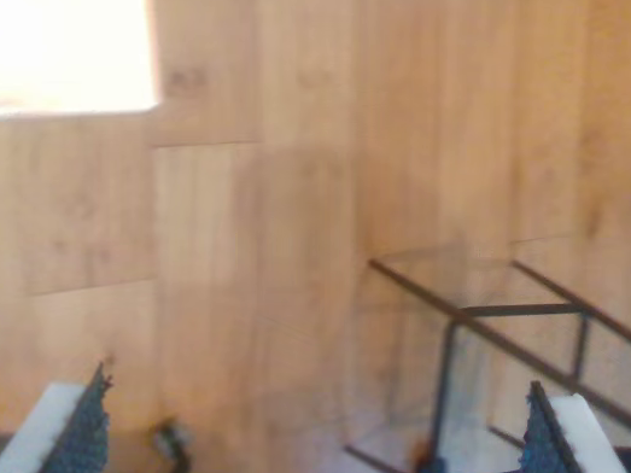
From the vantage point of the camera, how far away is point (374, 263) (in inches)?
30.67

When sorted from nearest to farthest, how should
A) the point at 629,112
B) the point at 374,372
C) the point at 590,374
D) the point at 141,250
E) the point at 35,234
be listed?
the point at 35,234
the point at 141,250
the point at 374,372
the point at 629,112
the point at 590,374

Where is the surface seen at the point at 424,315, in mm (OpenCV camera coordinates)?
(123, 90, 836)

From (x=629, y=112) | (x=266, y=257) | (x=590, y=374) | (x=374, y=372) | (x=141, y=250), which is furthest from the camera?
(x=590, y=374)

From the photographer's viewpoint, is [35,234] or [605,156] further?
[605,156]

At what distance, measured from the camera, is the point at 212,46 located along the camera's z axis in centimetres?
62.6

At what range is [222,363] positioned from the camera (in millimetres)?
720

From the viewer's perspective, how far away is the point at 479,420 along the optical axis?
0.928m

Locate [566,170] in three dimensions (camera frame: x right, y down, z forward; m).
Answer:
(0.303, -0.079, 0.887)

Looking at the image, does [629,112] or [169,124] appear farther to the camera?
[629,112]

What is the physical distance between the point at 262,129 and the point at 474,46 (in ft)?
0.850

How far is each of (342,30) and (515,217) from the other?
328mm

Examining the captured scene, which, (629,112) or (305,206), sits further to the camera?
(629,112)

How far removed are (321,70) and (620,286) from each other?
21.61 inches

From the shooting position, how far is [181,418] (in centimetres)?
71.1

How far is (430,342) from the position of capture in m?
0.851

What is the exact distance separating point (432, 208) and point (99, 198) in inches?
14.29

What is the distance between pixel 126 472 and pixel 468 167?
470mm

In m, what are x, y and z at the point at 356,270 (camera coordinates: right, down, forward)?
(0.043, 0.036, 0.775)

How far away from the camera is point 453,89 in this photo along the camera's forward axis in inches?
30.46

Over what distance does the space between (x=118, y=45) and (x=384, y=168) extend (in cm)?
38.7

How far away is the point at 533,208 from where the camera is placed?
0.878 metres

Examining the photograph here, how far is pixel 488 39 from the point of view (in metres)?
0.777
